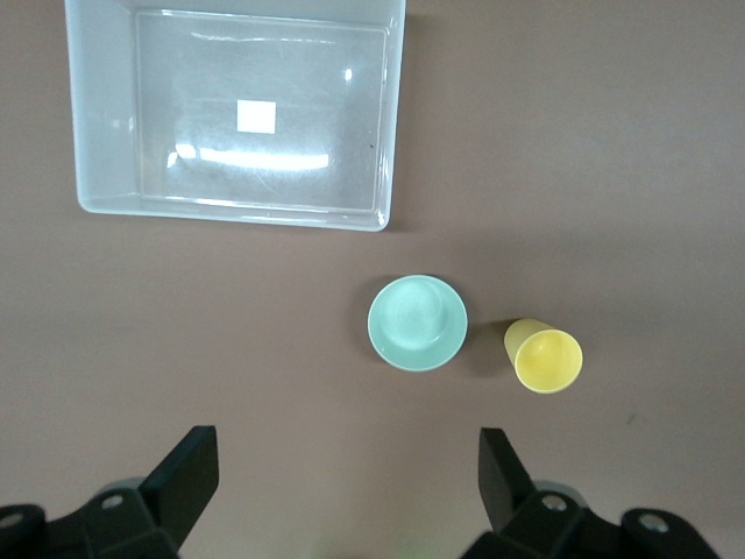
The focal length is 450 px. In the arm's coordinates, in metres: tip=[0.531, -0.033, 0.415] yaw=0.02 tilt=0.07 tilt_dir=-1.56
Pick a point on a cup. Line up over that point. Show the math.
Cup: at (544, 354)
Going straight down, the gripper lands at: (368, 281)
Error right in the image ≈ 0.211 m
Error up in the image ≈ -0.086 m
Image right, in the arm's axes = (cos(yaw), sin(yaw)) = (cos(0.02), sin(0.02)) = (1.000, 0.020)
Image up, in the arm's axes = (-sin(yaw), cos(yaw)) = (-0.020, 1.000)
Move = error right × image right + error up × image up = 0.211 × (1.000, 0.020) + (-0.086) × (-0.020, 1.000) = (0.213, -0.082) m
Goal = tip + move = (0.531, -0.033) + (0.213, -0.082) = (0.744, -0.115) m
Length of the move = √(0.213² + (-0.082)²) = 0.228 m
Already lined up (within 0.02 m)? 0.228 ≥ 0.02, so no
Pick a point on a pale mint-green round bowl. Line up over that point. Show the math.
Pale mint-green round bowl: at (417, 319)
Going straight down, the gripper lands at: (368, 281)
Error right in the image ≈ 0.062 m
Error up in the image ≈ -0.052 m
Image right, in the arm's axes = (cos(yaw), sin(yaw)) = (cos(0.02), sin(0.02)) = (1.000, 0.020)
Image up, in the arm's axes = (-sin(yaw), cos(yaw)) = (-0.020, 1.000)
Move = error right × image right + error up × image up = 0.062 × (1.000, 0.020) + (-0.052) × (-0.020, 1.000) = (0.063, -0.051) m
Goal = tip + move = (0.531, -0.033) + (0.063, -0.051) = (0.594, -0.084) m
Length of the move = √(0.063² + (-0.051)²) = 0.081 m
Already lined up (within 0.02 m)? 0.081 ≥ 0.02, so no
